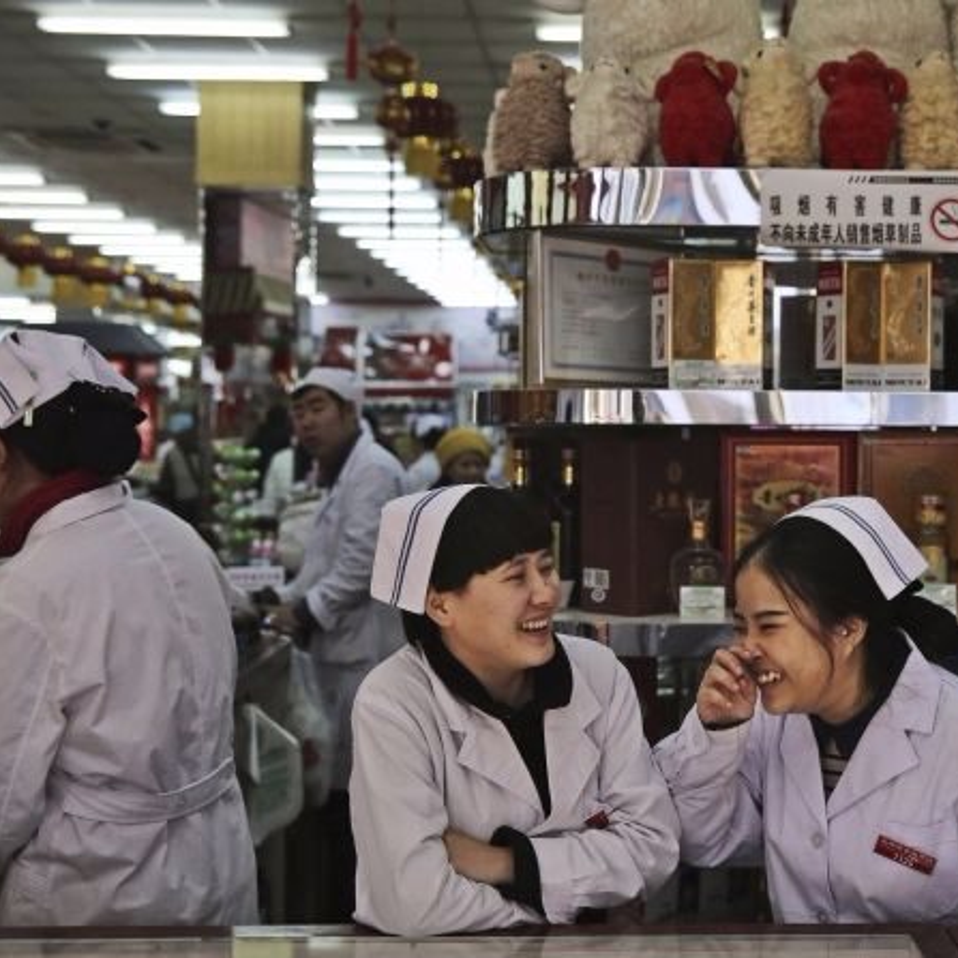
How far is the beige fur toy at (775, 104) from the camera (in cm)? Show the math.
Endpoints: (770, 42), (778, 166)
True size ≈ 26.1 cm
Size in the image = √((778 − 770)² + (166 − 42)²) = 124 px
Focal length ≈ 1710 px
Distance from the camera = focal length × true size / size in the image = 1710 × 26.1 / 124 = 359.9 cm
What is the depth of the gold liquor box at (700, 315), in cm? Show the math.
Endpoints: (707, 258), (707, 388)
True size ≈ 27.6 cm
Size in the image = 388 − 258 = 130 px
Distance from the camera = focal length × true size / size in the image = 1710 × 27.6 / 130 = 363.0 cm
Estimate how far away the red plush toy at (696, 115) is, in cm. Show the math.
Endpoints: (696, 50), (696, 166)
True size ≈ 24.2 cm
Size in the image = 166 − 50 = 116 px
Distance from the camera = focal length × true size / size in the image = 1710 × 24.2 / 116 = 356.7 cm
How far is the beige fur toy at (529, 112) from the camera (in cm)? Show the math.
Endpoints: (529, 52), (529, 170)
True size ≈ 25.7 cm
Size in the image = 170 − 52 = 118 px
Distance from the camera = focal length × true size / size in the image = 1710 × 25.7 / 118 = 372.4 cm
